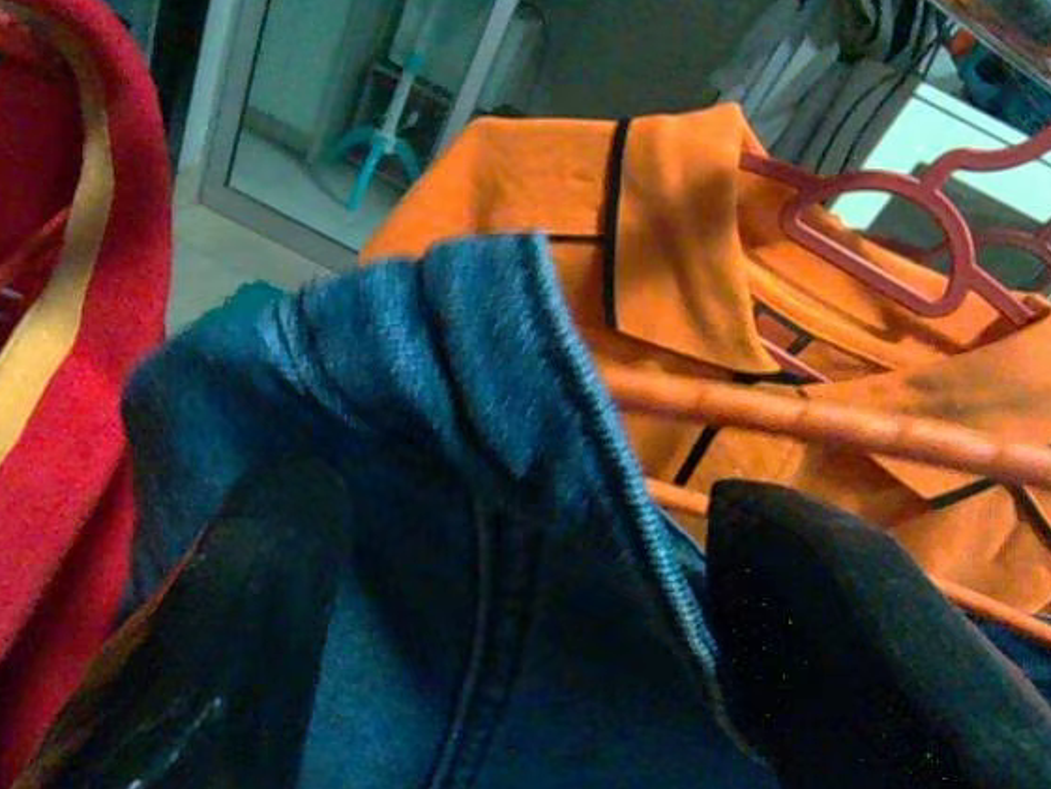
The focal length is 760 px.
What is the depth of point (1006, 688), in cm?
6.0
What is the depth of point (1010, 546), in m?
0.314
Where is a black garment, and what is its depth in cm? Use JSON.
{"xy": [915, 750], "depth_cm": 5.9}
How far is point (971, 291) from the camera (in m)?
0.288
